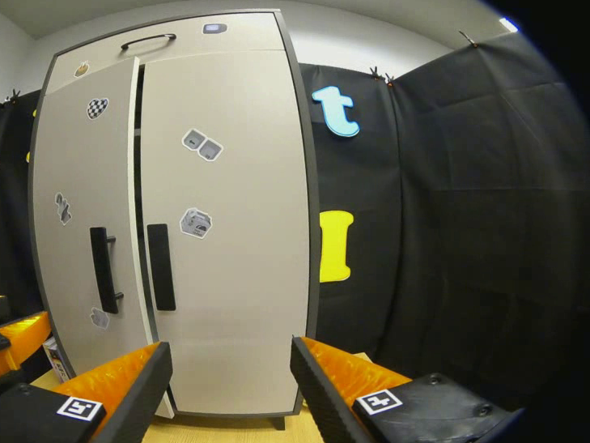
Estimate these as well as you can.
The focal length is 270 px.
- How far does point <264, 157> lie from the point of view of this shot in centimetres? Roughly is fine.
= 37
- Where along the depth axis is point <316, 277>, counting from the camera in centimetres? Roughly is fine.
= 41
- How far does point <186, 263> lie from the point of view of this shot in centimetres? Roughly is fine.
= 35
- Does point <168, 267> fall at a range of less than 20 cm from the camera? Reply YES or NO.
= NO
